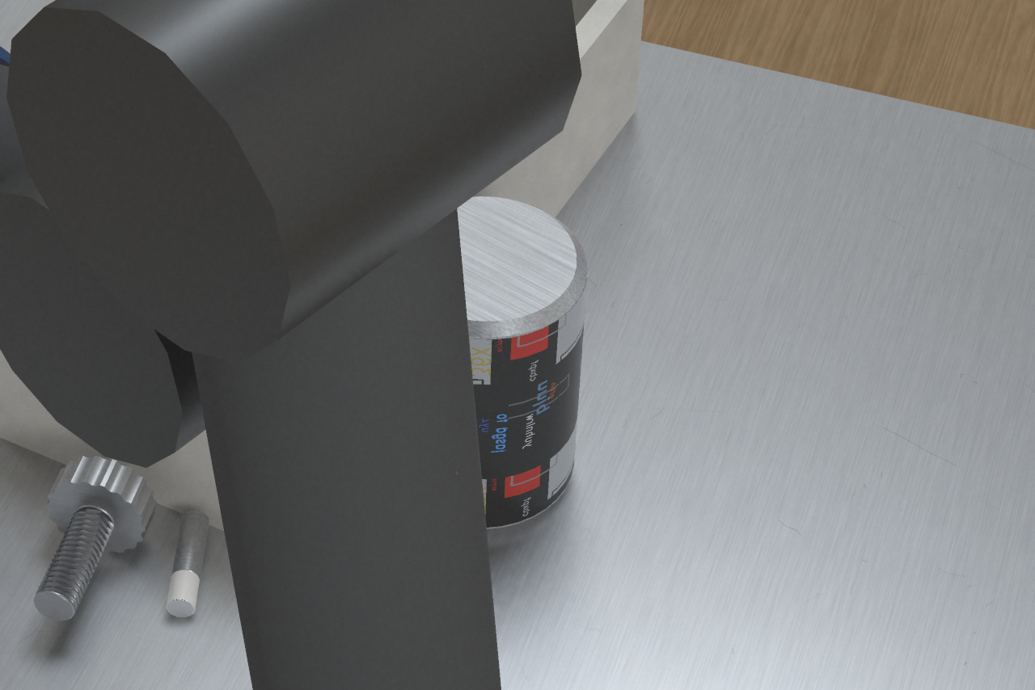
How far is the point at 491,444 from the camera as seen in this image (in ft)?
3.21

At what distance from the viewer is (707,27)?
244.2cm

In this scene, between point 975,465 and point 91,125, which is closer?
point 91,125

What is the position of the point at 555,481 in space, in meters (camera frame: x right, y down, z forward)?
(0.015, 0.052, 1.013)

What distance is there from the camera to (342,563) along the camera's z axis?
1.670ft

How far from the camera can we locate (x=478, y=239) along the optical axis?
969mm

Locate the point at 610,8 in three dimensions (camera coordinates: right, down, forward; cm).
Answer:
(3.9, -14.2, 112.5)

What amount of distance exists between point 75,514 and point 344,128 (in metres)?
0.57

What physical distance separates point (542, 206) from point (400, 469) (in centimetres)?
63.0

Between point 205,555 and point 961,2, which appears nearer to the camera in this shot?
point 205,555

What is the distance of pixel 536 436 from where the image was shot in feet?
3.23

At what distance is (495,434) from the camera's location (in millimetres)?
974

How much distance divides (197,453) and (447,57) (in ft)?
1.82

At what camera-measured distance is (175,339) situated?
0.47 meters

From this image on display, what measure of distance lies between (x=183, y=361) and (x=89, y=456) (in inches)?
19.17

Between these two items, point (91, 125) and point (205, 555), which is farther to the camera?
point (205, 555)

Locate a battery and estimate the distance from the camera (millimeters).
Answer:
(187, 564), 985 millimeters

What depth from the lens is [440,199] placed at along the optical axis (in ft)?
1.51
